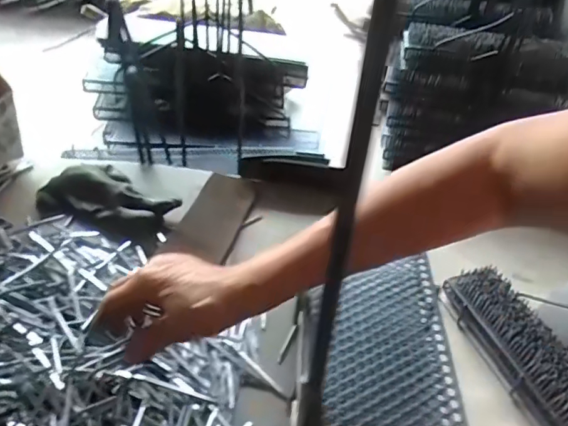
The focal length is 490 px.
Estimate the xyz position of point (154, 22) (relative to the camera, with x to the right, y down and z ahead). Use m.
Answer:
(-0.381, -0.562, 1.439)

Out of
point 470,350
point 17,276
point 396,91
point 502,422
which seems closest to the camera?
point 17,276

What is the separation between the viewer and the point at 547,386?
1019 mm

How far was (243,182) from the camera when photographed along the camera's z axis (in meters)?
0.77

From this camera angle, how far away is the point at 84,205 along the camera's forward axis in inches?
27.28

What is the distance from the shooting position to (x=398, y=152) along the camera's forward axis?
1.70m

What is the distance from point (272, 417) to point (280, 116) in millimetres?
1089

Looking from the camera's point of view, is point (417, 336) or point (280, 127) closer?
point (417, 336)

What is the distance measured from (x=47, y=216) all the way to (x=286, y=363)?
40.5cm

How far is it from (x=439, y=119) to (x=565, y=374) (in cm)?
89.9

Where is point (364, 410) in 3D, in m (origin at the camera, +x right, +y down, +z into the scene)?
(0.070, 0.173, 0.428)

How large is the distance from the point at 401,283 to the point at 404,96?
1217mm

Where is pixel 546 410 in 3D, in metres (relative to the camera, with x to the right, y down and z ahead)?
(0.541, 0.408, 1.010)

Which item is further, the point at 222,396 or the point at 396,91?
the point at 396,91

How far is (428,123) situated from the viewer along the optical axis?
1.65 meters

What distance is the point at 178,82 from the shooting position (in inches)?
55.88

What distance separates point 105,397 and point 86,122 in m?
1.52

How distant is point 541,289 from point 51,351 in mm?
1345

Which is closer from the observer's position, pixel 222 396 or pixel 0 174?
pixel 222 396

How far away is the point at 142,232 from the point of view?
663 mm

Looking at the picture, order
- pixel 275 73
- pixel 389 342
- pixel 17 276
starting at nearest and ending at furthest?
pixel 389 342, pixel 17 276, pixel 275 73

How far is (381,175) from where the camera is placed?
180.8 centimetres

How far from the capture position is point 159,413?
18.96 inches
